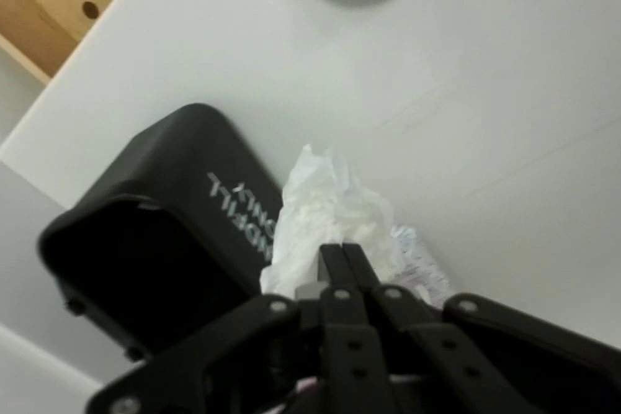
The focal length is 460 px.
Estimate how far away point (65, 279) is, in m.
0.326
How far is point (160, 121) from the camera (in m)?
0.399
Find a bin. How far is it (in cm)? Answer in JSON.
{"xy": [191, 156], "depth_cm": 32.2}
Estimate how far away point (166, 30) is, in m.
0.367
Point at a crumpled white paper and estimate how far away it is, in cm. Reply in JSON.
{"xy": [318, 205], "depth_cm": 18.3}
